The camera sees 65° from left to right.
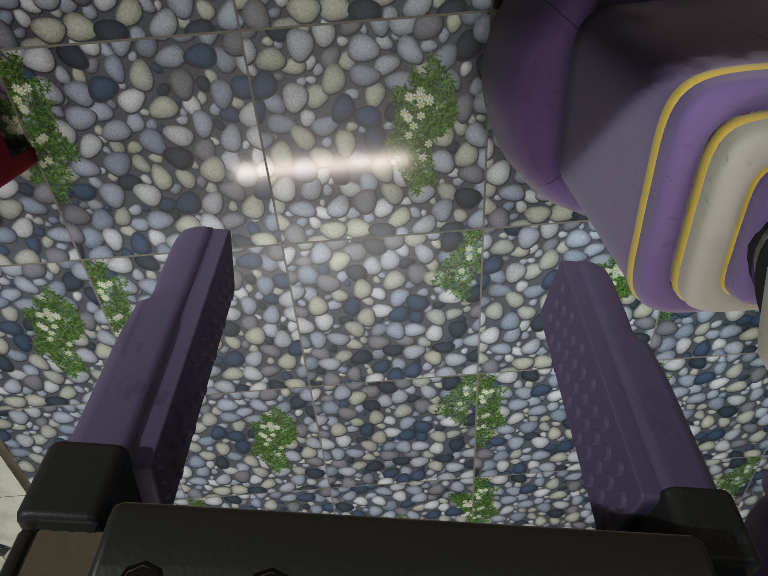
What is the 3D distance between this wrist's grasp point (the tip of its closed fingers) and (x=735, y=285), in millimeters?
544

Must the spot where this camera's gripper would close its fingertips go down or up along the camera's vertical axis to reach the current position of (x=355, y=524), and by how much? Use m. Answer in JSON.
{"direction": "down", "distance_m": 0.030}

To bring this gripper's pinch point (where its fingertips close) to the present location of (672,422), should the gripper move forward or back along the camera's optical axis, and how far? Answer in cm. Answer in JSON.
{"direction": "back", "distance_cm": 3.4}

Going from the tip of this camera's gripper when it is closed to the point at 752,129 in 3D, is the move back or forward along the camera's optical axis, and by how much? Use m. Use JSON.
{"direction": "forward", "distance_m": 0.375}

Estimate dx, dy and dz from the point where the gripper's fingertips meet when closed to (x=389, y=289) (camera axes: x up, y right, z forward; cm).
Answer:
(-0.6, 0.9, 113.0)

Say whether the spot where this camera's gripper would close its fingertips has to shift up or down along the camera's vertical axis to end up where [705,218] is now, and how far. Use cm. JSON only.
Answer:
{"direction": "up", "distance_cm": 6.1}

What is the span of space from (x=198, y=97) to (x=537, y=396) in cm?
102.0

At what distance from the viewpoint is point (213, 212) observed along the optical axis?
1.135m

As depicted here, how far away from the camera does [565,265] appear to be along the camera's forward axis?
12.5 cm

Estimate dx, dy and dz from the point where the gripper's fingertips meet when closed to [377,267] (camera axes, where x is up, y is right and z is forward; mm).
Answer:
(39, -16, 1095)

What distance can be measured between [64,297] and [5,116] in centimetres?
38.5

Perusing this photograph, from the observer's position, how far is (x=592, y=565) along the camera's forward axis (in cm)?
6.7

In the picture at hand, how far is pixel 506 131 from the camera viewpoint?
0.894 meters

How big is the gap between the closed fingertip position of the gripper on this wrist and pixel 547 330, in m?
0.036

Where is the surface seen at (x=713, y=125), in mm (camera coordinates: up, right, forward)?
(144, 292, 529)

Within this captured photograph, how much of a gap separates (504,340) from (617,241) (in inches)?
27.36

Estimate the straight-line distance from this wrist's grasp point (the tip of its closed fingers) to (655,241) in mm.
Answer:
546

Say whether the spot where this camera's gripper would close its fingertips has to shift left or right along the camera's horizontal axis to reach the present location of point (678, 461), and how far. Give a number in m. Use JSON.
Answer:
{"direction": "right", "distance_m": 0.042}

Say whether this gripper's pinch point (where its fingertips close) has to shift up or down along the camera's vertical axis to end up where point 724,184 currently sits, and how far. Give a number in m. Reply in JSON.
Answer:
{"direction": "up", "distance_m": 0.088}

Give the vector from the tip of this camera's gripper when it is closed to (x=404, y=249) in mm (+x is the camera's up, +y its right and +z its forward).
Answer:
(74, 39, 1072)
